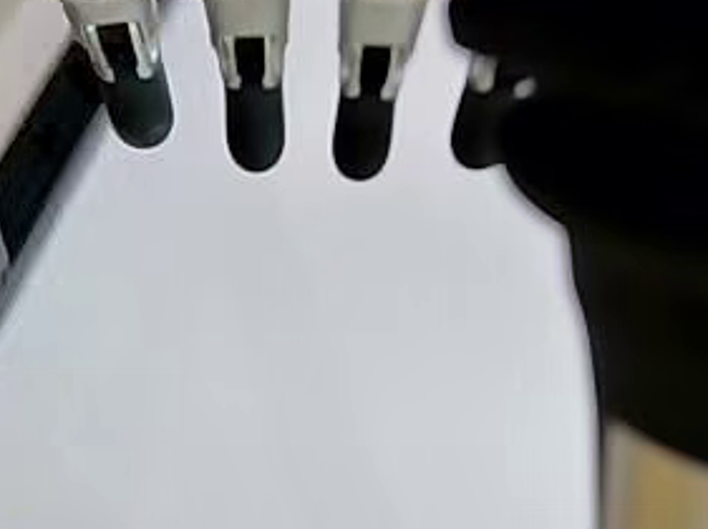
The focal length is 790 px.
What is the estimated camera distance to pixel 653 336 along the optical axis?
60 millimetres

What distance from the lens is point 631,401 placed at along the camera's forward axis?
0.066 m

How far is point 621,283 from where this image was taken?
0.193 feet

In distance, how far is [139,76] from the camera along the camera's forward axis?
153mm

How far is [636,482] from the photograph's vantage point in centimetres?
7.1

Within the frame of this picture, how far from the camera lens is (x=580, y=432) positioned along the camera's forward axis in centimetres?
28.3

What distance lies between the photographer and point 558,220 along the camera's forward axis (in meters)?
0.062

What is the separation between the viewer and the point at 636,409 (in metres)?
0.066
